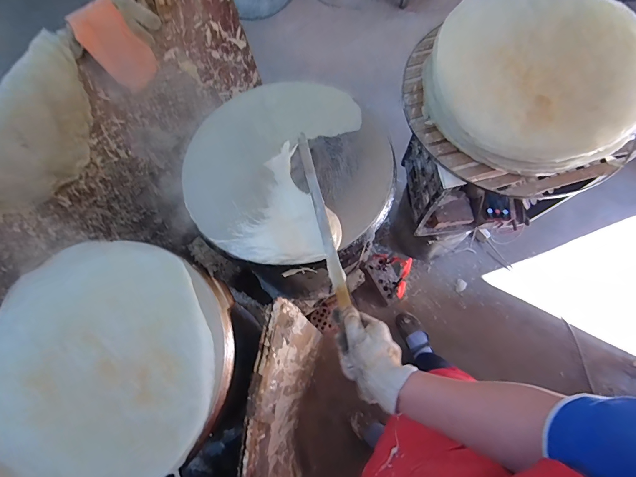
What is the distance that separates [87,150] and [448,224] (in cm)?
95.4

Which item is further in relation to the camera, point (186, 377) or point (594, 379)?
point (594, 379)

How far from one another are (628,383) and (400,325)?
929 mm

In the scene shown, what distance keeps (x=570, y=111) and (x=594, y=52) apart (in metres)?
0.137

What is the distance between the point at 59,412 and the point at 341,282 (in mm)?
445

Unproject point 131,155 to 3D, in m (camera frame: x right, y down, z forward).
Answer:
(-0.433, -0.192, 0.774)

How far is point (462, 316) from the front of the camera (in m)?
1.388

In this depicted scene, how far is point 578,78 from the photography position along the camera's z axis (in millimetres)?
616

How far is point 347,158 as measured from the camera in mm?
608

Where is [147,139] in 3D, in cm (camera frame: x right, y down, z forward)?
(-40.2, -23.3, 78.8)

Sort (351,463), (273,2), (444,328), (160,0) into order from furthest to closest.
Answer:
(273,2) > (444,328) > (351,463) > (160,0)

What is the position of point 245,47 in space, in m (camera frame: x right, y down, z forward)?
(-0.195, -0.516, 0.900)

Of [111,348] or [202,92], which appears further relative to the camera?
[202,92]

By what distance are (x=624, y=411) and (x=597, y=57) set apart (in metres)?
0.641

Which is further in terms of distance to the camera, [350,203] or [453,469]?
[350,203]

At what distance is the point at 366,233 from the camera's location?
573 millimetres

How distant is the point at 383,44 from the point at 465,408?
209.3cm

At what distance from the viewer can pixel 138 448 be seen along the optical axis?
47.1 cm

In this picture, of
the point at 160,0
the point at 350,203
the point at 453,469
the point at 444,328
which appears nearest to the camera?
the point at 453,469

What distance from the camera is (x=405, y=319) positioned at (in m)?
1.241

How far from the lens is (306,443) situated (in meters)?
1.209

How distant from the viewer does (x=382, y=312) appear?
1369 mm

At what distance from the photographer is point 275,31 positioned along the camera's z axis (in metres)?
1.908
